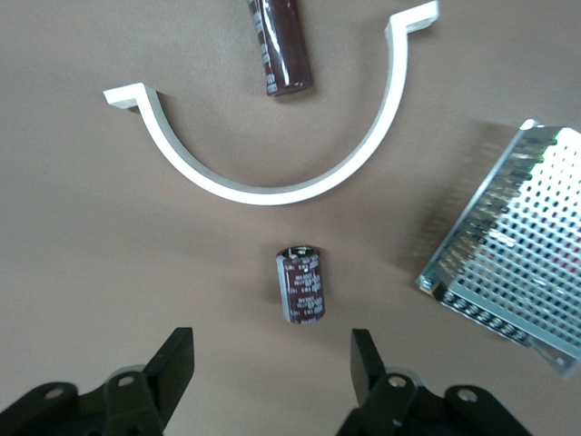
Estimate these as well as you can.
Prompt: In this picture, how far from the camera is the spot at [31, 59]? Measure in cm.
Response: Roughly 23.1 cm.

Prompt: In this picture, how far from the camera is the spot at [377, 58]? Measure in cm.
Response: Roughly 21.8 cm.

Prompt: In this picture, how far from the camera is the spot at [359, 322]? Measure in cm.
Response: Roughly 26.4 cm.

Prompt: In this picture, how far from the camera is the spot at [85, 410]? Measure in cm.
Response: Roughly 10.4 cm.

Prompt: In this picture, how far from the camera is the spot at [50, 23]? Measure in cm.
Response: Roughly 22.4 cm.

